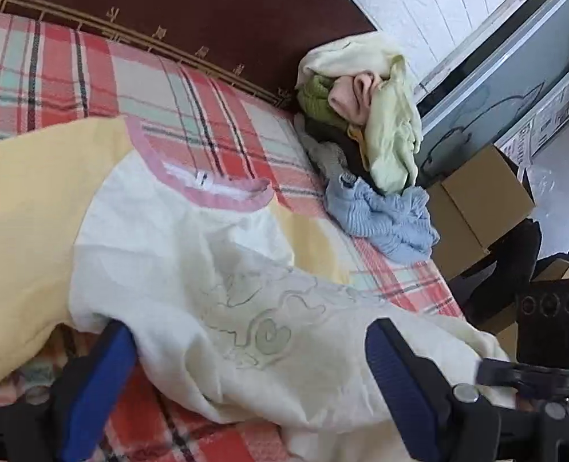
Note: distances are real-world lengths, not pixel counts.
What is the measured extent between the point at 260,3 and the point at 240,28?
0.047 m

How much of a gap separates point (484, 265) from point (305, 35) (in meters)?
1.858

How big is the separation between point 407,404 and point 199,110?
37.7 centimetres

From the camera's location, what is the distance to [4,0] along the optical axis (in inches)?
8.96

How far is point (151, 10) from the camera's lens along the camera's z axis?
35.0cm

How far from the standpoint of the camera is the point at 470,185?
1216 millimetres

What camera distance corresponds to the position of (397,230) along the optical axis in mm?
548

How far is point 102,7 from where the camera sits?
12.26 inches

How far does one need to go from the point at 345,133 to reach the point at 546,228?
1.979 metres

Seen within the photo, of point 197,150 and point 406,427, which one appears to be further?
point 197,150

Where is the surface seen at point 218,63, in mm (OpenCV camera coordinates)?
(-93, -247, 473)

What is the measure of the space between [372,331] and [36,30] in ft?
1.282

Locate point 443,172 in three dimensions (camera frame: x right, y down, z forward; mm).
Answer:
(691, -252, 1402)

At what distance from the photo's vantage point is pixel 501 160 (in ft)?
3.727

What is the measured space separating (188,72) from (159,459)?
1.405ft

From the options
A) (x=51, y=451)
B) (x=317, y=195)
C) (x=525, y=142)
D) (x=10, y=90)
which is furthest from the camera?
(x=525, y=142)

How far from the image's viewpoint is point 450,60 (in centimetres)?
77.5

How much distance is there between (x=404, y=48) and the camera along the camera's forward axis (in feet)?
2.230

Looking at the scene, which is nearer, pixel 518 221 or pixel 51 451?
pixel 51 451

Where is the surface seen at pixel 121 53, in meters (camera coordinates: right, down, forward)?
(-0.181, -0.205, 0.335)

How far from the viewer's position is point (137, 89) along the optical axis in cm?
31.7

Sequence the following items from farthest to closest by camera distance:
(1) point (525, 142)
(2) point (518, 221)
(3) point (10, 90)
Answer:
(1) point (525, 142), (2) point (518, 221), (3) point (10, 90)

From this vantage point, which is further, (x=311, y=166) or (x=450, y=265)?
(x=450, y=265)
